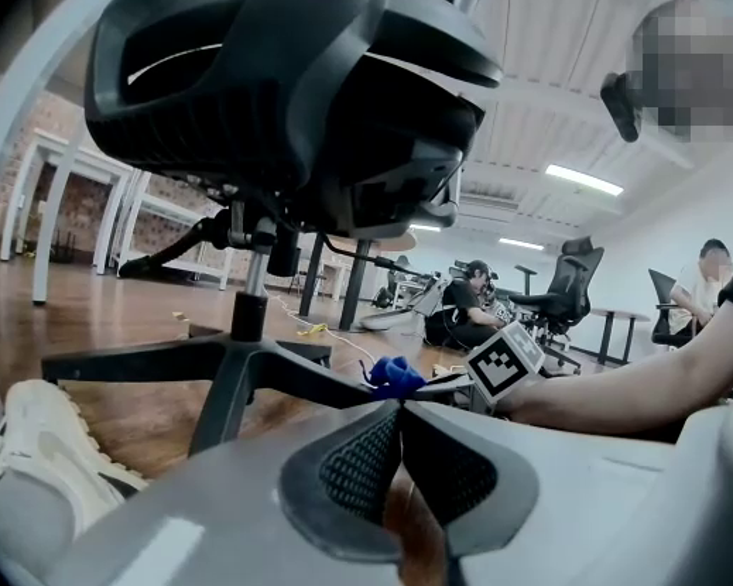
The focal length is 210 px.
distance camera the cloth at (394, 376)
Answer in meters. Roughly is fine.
0.32 m or so.

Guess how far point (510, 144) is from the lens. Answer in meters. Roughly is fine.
It's 2.67 m away.

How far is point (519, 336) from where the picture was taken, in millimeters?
Estimated at 216 mm.

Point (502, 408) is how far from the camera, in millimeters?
Looks like 218 mm.

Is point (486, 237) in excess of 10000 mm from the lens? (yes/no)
no

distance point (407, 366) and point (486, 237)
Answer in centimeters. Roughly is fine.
Close to 587 cm.

